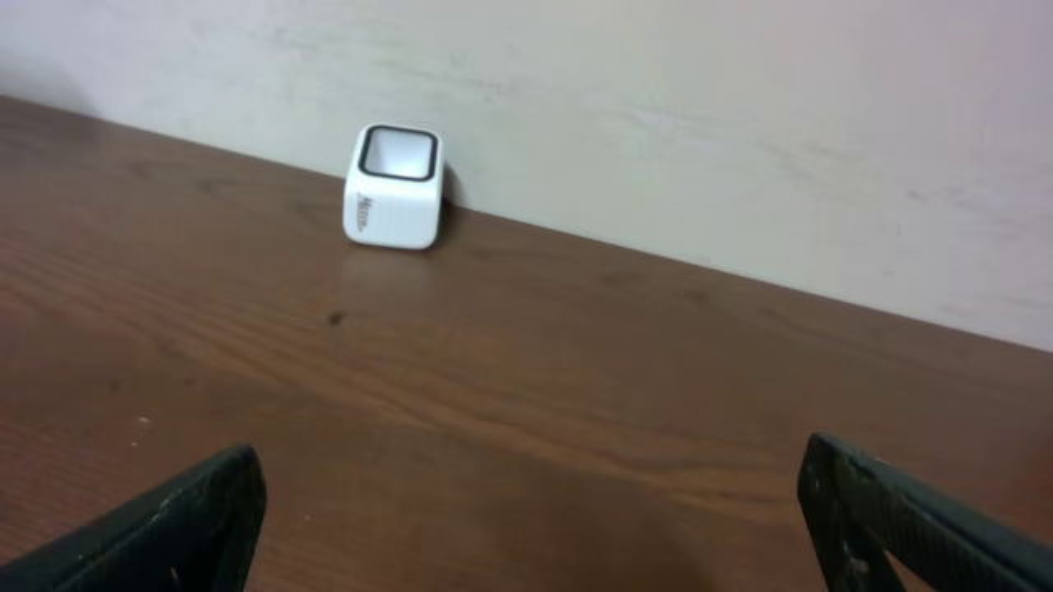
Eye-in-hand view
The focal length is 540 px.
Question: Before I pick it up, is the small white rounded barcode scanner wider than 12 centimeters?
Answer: no

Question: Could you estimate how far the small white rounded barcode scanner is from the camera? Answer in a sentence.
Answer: The small white rounded barcode scanner sits about 48.8 centimeters away.

